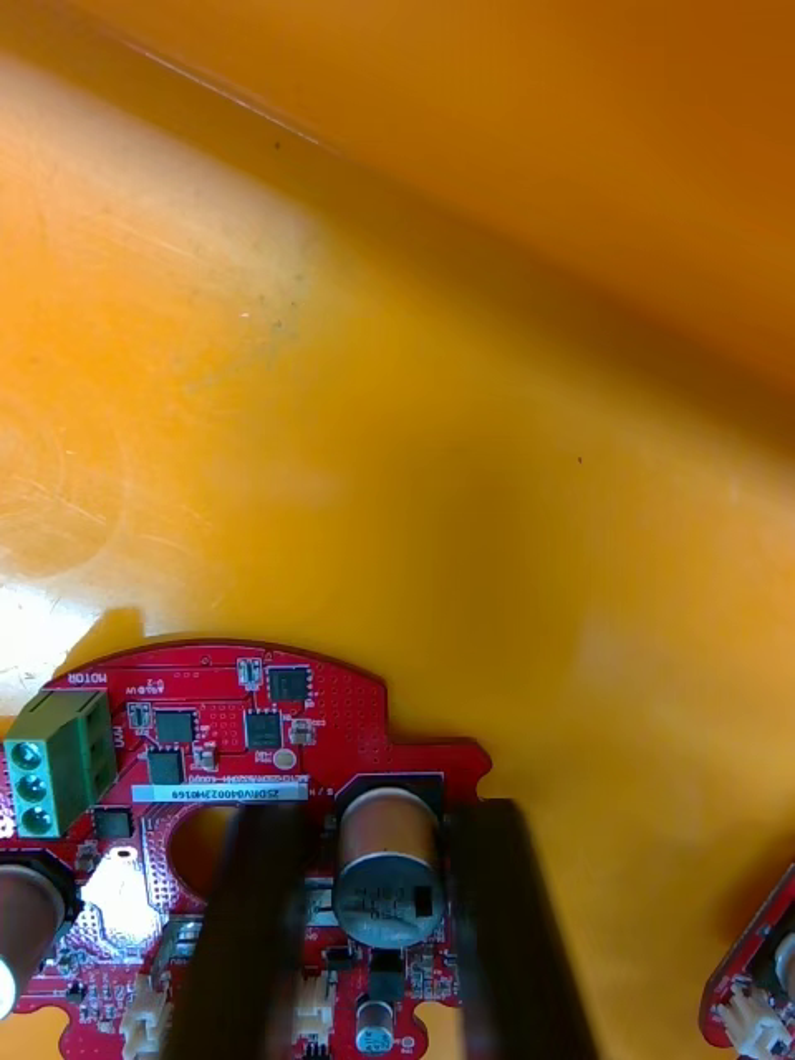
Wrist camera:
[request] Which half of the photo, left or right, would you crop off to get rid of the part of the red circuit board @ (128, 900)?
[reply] left
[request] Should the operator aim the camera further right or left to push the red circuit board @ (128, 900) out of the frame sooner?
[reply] right
